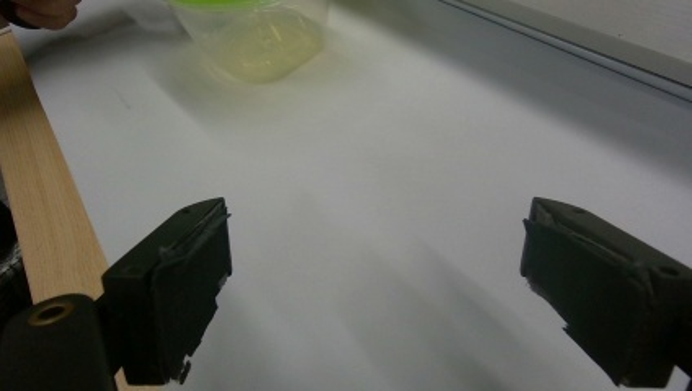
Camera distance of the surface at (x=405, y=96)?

About 18.9 cm.

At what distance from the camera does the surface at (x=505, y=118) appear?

About 17.2 cm.

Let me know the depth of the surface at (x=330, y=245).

About 14.9 cm.

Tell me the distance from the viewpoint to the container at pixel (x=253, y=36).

About 23.8 cm.

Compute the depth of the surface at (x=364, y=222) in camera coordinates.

About 15.3 cm.

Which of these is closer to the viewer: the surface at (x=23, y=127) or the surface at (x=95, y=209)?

The surface at (x=95, y=209).

